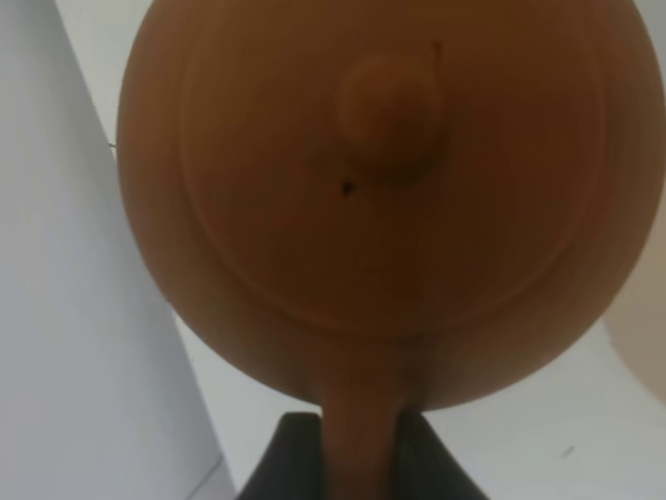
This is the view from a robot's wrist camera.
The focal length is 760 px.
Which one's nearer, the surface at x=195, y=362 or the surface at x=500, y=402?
The nearer one is the surface at x=500, y=402.
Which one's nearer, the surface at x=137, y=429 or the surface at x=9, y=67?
The nearer one is the surface at x=9, y=67.
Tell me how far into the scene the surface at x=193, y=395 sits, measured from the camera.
I'd say 35.8 cm.
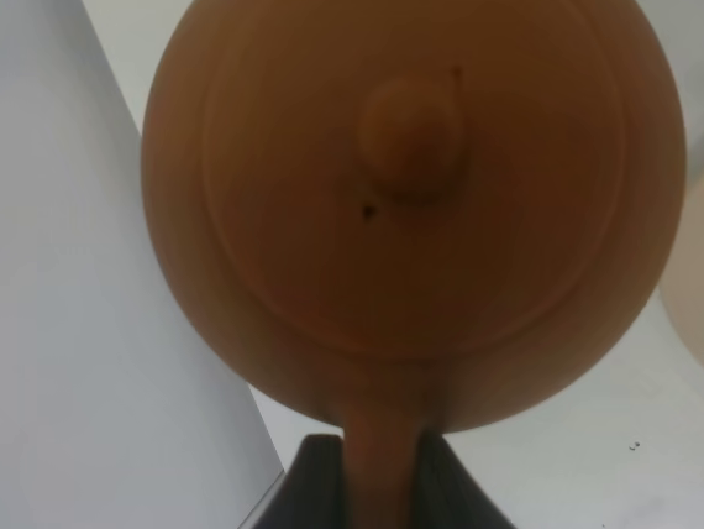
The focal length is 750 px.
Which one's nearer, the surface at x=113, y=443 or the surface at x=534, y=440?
The nearer one is the surface at x=534, y=440.
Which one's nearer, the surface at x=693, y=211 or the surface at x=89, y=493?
The nearer one is the surface at x=693, y=211.
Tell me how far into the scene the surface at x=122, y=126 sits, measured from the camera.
I'd say 29.4 cm.
